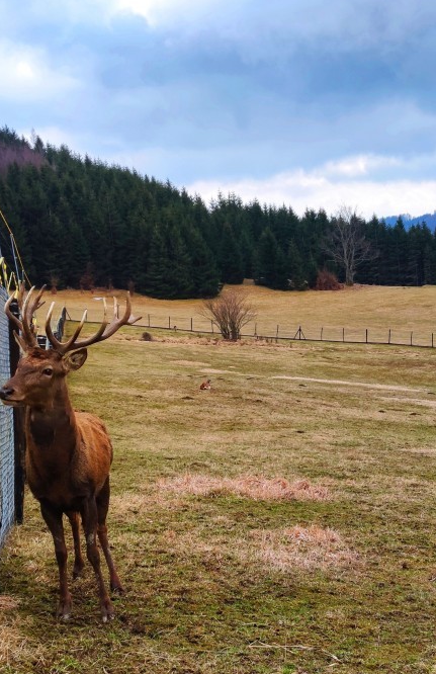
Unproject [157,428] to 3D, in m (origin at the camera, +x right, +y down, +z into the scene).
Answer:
(-1.28, 2.00, 15.36)

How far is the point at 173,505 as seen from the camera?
9.53 meters

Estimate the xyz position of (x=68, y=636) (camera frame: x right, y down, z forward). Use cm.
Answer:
(-116, 234, 553)

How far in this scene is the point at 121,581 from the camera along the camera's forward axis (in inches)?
266

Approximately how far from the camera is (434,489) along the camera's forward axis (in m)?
11.2

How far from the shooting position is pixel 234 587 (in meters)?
6.72

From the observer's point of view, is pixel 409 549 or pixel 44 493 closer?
pixel 44 493

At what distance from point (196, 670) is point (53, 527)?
1814 mm

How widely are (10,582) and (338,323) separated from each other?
5919cm

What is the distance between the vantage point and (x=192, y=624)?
579 cm

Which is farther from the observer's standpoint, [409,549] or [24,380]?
[409,549]

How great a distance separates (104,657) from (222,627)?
1.03 m

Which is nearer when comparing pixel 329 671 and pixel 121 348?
pixel 329 671

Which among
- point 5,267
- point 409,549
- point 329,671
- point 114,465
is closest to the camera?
point 329,671

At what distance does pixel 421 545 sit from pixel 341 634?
2.95 m

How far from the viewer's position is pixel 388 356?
40.0 meters

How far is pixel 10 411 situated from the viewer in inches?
361

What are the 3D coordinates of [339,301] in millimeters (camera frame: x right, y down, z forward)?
(13633, -3893, 78664)

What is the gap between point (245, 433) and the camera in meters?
15.6

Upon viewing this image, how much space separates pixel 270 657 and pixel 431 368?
31.6 meters

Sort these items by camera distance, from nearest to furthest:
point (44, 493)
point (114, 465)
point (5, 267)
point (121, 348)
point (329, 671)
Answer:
1. point (329, 671)
2. point (44, 493)
3. point (114, 465)
4. point (5, 267)
5. point (121, 348)

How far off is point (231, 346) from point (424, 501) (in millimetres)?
29122

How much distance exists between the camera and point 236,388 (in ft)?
74.5
